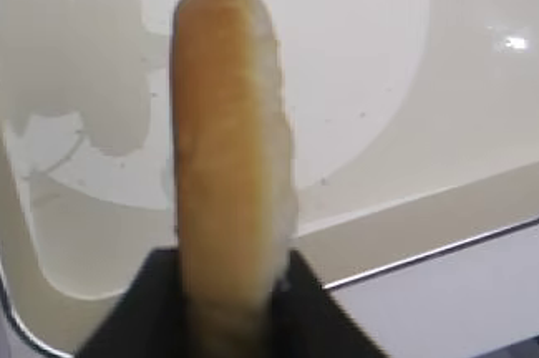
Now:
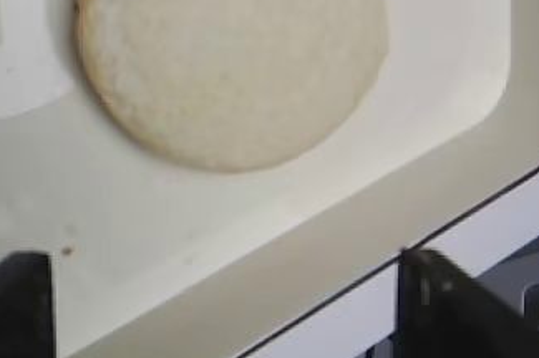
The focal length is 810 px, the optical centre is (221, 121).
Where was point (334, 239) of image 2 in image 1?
[456, 207]
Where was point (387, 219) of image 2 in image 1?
[509, 197]
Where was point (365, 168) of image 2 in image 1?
[495, 154]
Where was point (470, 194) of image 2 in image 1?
out of view
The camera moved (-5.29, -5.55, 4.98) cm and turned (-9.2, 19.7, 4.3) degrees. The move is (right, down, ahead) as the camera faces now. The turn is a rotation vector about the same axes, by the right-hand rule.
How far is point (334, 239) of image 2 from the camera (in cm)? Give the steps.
Match in image 1: (456, 207)
Lens distortion: small
Without the rotation = (456, 207) rotated by (9.2, -19.7, -4.3) degrees = (171, 68)
Shift in y = 68 - 239 = -171 px
Pixels from centre = 68 - 121 = -53 px
Depth = (focal length * move down - pixels from centre * move ahead) / shift = (810 * (-5.55) - (-53) * 4.98) / (-171) = (-4495.5 - (-263.94)) / (-171) = -4231.56 / (-171) = 24.7 cm
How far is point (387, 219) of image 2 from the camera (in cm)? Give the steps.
Match in image 1: (509, 197)
Lens distortion: small
Without the rotation = (509, 197) rotated by (9.2, -19.7, -4.3) degrees = (219, 54)
Shift in x = 219 - 387 = -168 px
Pixels from centre = 219 - 221 = -2 px
Depth = (focal length * move right - pixels from centre * move ahead) / shift = (810 * (-5.29) - (-2) * 4.98) / (-168) = (-4284.9 - (-9.96)) / (-168) = -4274.94 / (-168) = 25.4 cm
